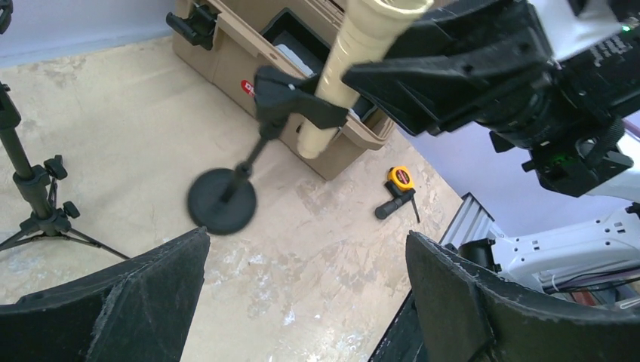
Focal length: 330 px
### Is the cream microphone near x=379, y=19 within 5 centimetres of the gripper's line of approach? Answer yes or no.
No.

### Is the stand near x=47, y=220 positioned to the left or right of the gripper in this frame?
left

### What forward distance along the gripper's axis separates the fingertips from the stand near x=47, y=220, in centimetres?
12.4

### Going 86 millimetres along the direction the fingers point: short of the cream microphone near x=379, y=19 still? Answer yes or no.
Yes.

